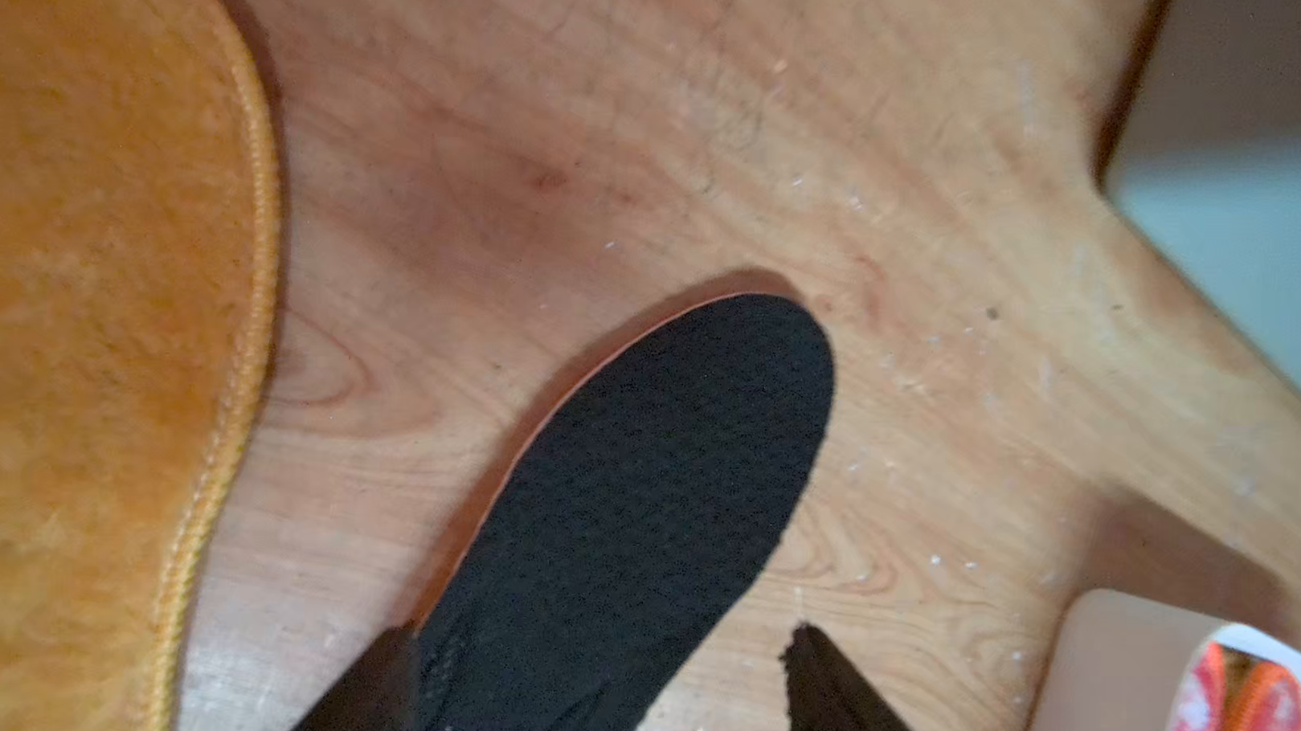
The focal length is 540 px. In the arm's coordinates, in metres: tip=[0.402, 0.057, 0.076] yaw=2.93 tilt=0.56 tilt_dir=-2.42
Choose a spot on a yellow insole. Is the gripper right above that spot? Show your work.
Yellow insole: at (48, 215)
Spot straight below the gripper: (525, 542)
Gap right in the image ≈ -0.098 m
Gap up in the image ≈ 0.074 m
Image right, in the arm's axes = (cos(yaw), sin(yaw)) = (cos(2.93), sin(2.93)) = (-0.978, 0.210)
Image up, in the arm's axes = (-sin(yaw), cos(yaw)) = (-0.210, -0.978)
Move = gap right * image right + gap up * image up = -0.098 * (-0.978, 0.210) + 0.074 * (-0.210, -0.978) = (0.080, -0.093) m
Target = tip + move = (0.402, 0.057) + (0.080, -0.093) = (0.482, -0.036) m
Length of the move = sqrt(0.080^2 + (-0.093)^2) = 0.123 m
Lined up (within 0.02 m)? 0.123 >= 0.02, so no
